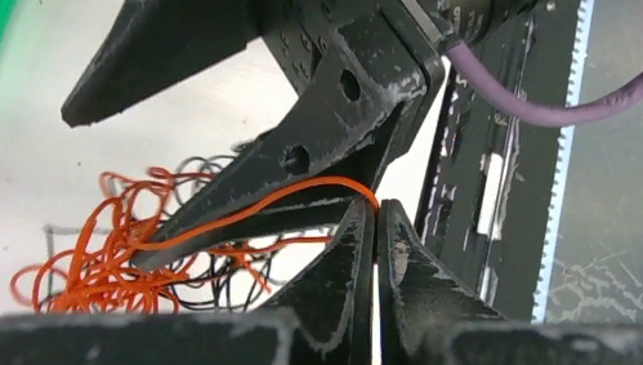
**Question:** If I'm looking through this camera, how far away is point [633, 268], in centimetres? Roughly is fine.
**Answer:** ~50cm

**Question:** If I'm looking through this camera, how far away is point [628, 293], in centimetres? Roughly is fine.
**Answer:** ~49cm

**Question:** If I'm looking through this camera, how far away is point [39, 257], in centimetres? Roughly is fine.
**Answer:** ~38cm

**Question:** If I'm looking through this camera, how far away is point [349, 253], in centimetres? Roughly is fine.
**Answer:** ~10cm

**Question:** If I'm looking through this camera, how far away is point [429, 289], in centimetres? Roughly is fine.
**Answer:** ~8cm

